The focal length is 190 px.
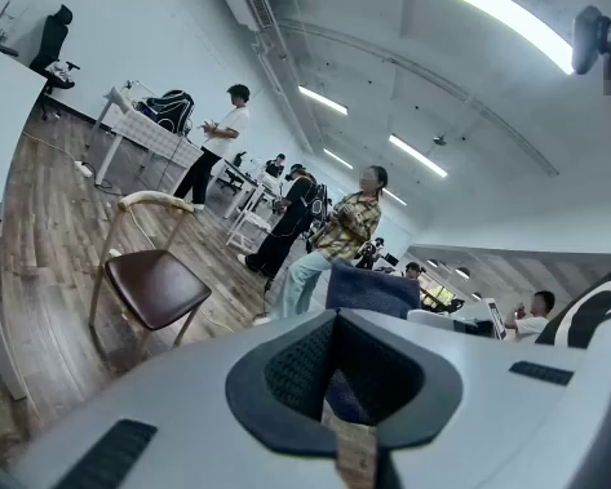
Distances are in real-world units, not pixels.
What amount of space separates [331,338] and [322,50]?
4.641 meters

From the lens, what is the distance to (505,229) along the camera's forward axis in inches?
97.33

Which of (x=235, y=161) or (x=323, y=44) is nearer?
(x=323, y=44)

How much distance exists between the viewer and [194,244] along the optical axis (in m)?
1.919

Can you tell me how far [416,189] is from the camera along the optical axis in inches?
205.75

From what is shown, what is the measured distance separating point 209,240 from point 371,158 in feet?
17.712

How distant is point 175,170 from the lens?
2.413m

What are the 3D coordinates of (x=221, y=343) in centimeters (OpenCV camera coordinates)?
(-3.7, 4.3, 7.9)

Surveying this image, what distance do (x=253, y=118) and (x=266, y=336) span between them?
5.373m

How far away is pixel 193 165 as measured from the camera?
7.134 feet

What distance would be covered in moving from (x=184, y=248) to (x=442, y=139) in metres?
3.414

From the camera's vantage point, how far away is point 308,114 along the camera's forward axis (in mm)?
5036

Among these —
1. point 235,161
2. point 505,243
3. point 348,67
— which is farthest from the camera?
point 235,161

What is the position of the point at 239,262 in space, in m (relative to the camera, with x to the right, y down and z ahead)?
(-0.765, 0.216, 2.263)

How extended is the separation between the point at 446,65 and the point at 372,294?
3.024 metres

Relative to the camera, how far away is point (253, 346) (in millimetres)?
78

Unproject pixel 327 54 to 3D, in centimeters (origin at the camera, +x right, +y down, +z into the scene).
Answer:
(30.1, -369.0, 274.8)

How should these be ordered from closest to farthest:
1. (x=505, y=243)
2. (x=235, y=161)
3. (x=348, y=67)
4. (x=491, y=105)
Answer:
(x=491, y=105)
(x=505, y=243)
(x=348, y=67)
(x=235, y=161)

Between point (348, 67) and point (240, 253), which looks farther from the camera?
point (348, 67)

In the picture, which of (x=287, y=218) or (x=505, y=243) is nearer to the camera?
(x=287, y=218)

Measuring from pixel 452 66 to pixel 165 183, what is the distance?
4.132 meters

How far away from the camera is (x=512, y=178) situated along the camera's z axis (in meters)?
2.273

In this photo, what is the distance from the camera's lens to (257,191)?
252.0 cm
